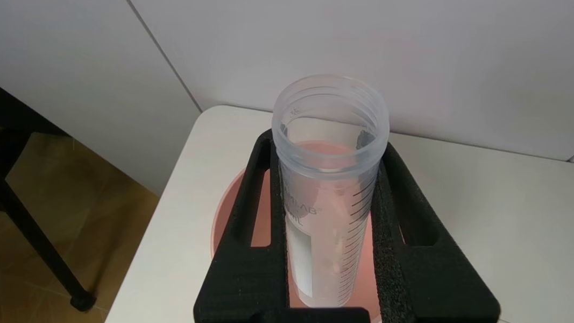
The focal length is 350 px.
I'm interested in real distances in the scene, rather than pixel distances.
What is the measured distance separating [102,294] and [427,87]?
1164 mm

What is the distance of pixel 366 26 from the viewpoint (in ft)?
0.810

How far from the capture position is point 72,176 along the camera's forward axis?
1317 millimetres

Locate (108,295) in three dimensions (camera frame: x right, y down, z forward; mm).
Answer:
(-550, 415, 1093)

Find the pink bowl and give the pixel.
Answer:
(222,212)

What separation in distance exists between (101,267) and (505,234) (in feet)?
3.867

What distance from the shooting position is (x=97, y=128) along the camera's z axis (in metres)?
0.628

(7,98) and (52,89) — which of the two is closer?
(52,89)

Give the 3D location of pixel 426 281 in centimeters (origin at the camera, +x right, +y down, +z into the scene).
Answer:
(2.8, 2.4, 6.9)

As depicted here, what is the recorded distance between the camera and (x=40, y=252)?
90.2 cm

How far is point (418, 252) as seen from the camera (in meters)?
0.076

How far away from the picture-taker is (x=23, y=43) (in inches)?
15.74

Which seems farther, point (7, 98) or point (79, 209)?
point (79, 209)

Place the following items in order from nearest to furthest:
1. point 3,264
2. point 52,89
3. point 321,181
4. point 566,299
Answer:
point 321,181
point 566,299
point 52,89
point 3,264

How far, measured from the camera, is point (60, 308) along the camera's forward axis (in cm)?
109.9

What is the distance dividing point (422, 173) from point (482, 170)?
2.28 inches

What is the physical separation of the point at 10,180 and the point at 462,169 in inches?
63.29

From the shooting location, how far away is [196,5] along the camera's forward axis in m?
0.273
